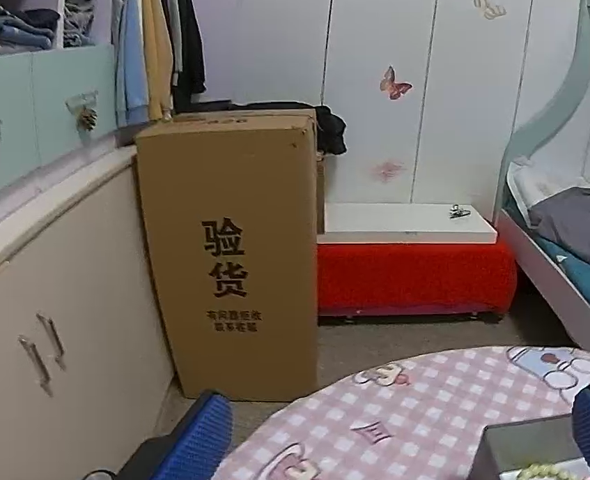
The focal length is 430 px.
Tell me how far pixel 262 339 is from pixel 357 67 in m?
1.044

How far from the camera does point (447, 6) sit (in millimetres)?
1411

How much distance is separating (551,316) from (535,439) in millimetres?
1614

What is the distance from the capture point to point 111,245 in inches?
36.94

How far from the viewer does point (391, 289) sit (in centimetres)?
150.6

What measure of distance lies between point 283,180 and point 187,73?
66.9 centimetres

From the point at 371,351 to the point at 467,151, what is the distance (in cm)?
89.6

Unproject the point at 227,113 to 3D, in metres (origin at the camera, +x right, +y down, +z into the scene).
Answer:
(-0.206, -0.361, 1.203)

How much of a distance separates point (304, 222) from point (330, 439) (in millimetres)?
761

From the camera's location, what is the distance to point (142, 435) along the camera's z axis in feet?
3.342

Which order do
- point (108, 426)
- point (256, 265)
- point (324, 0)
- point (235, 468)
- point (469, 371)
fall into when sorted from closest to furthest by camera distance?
point (235, 468), point (469, 371), point (108, 426), point (256, 265), point (324, 0)

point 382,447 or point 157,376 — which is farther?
point 157,376

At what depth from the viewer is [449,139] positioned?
162.7cm

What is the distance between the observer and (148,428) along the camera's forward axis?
1.061 m

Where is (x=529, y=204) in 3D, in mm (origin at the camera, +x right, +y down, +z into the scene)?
(869, -145, 1441)

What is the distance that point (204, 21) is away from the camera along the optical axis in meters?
1.419

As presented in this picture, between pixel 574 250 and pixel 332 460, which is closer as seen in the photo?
pixel 332 460

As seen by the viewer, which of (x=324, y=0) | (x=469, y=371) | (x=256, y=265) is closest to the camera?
(x=469, y=371)

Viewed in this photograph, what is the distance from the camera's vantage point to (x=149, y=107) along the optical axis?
3.703 ft

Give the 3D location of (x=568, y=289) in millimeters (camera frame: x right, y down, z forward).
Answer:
(817, 145, 1106)

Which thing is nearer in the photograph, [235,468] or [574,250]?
[235,468]

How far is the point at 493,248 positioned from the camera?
4.664 ft

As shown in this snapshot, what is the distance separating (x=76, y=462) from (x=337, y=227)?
44.68 inches
